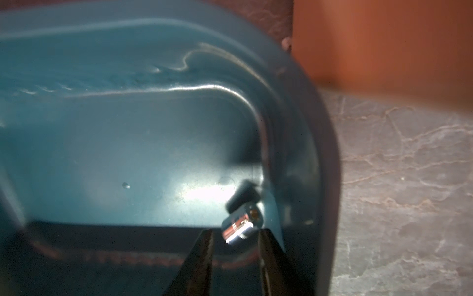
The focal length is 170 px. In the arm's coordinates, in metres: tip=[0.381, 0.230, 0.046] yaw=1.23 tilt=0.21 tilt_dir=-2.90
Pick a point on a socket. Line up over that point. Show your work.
Socket: at (240, 225)
Going straight down, the gripper lands at: (237, 213)
Error right in the picture: about 0.002 m
Error up in the picture: about -0.007 m
Picture right, in the arm's axes = (cos(yaw), sin(yaw)) = (cos(1.23), sin(1.23)) = (0.334, 0.942)
Picture up, in the arm's axes = (-sin(yaw), cos(yaw)) = (-0.942, 0.334)
Move = error right * picture right + error up * picture up = 0.002 * (0.334, 0.942) + (-0.007) * (-0.942, 0.334) = (0.007, 0.000) m
Target = tip + move = (0.381, 0.230) + (0.007, 0.000) = (0.388, 0.230) m
Length of the move = sqrt(0.007^2 + 0.000^2) = 0.007 m
Already lined up (within 0.02 m)? 0.007 < 0.02, so yes
